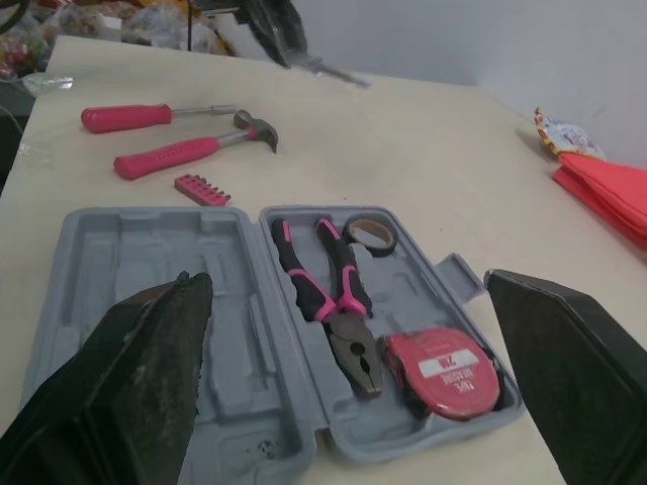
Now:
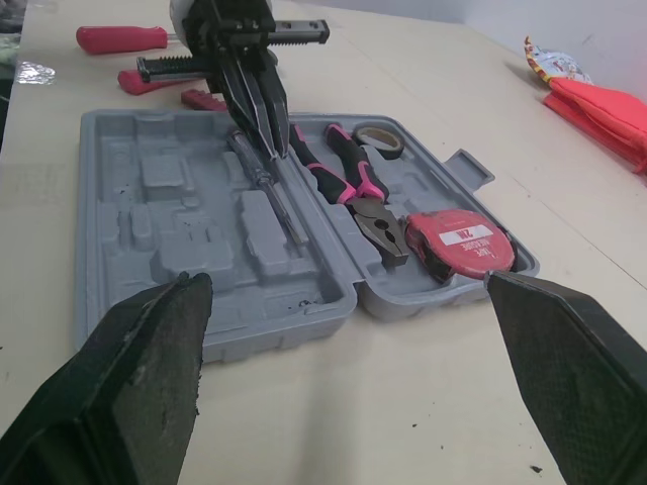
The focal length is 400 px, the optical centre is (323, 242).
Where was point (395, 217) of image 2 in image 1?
[374, 338]
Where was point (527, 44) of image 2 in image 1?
[537, 115]
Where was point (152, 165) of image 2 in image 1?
[125, 276]
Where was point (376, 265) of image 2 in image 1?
[346, 400]
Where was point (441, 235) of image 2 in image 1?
[420, 364]
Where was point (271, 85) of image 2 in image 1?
moved
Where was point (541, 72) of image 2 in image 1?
[551, 144]
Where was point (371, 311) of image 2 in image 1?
[335, 459]
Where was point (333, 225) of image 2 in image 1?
[305, 351]
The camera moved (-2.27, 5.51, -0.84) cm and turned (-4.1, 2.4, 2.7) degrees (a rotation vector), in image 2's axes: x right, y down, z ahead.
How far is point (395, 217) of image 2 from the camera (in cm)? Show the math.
Match in image 1: (374, 338)
Lens distortion: small
Without the rotation = (374, 338) rotated by (4.1, -2.4, -2.7) degrees = (360, 306)
Disparity in y = 306 - 217 = 89 px
Pixels from centre = 306 - 242 = 64 px
Depth = (focal length × move down - pixels from centre × move ahead) / disparity = (400 × 5.51 - 64 × (-0.84)) / 89 = (2204 - (-53.76)) / 89 = 2257.76 / 89 = 25.4 cm
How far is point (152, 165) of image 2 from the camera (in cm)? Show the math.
Match in image 1: (125, 276)
Lens distortion: small
Without the rotation = (125, 276) rotated by (4.1, -2.4, -2.7) degrees = (106, 258)
Disparity in y = 258 - 165 = 93 px
Pixels from centre = 258 - 242 = 16 px
Depth = (focal length × move down - pixels from centre × move ahead) / disparity = (400 × 5.51 - 16 × (-0.84)) / 93 = (2204 - (-13.44)) / 93 = 2217.44 / 93 = 23.8 cm
